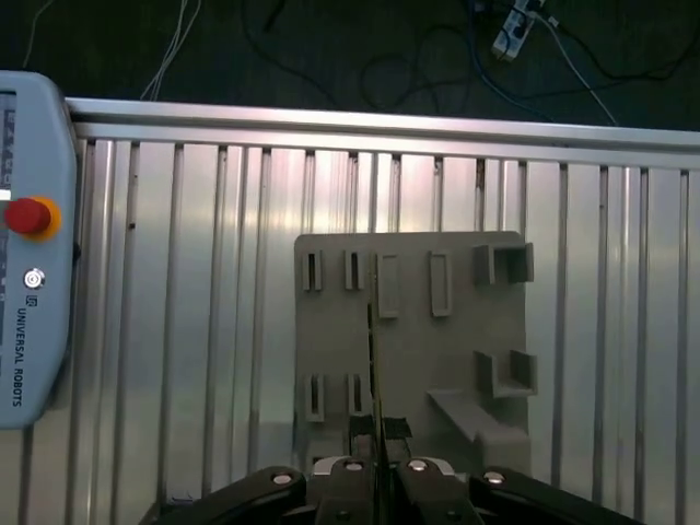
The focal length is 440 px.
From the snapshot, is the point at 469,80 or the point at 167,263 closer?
the point at 167,263

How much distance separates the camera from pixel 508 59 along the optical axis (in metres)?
1.247

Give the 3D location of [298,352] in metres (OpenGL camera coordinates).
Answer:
(-0.044, -0.074, -0.382)

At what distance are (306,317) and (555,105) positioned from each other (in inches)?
47.13

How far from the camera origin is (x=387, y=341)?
0.384 m

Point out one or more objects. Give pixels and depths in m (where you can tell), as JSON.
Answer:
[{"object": "ram", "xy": [374, 349]}, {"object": "pale pendant", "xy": [34, 219], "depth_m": 0.334}, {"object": "grey tray", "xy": [416, 360], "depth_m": 0.385}]

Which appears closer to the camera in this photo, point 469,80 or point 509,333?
point 509,333

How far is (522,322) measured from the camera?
1.282 feet

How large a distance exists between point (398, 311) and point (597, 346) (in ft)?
0.629

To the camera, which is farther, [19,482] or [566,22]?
[566,22]

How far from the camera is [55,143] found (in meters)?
0.356

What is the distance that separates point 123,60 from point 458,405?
1.325 meters

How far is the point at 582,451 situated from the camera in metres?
0.394

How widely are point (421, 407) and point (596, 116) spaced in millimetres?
1240

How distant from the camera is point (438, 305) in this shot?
0.380 m

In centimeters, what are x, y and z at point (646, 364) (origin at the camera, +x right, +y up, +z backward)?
(27.9, -8.9, -40.0)

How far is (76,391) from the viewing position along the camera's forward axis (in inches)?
15.03

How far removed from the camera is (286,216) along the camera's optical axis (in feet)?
1.295
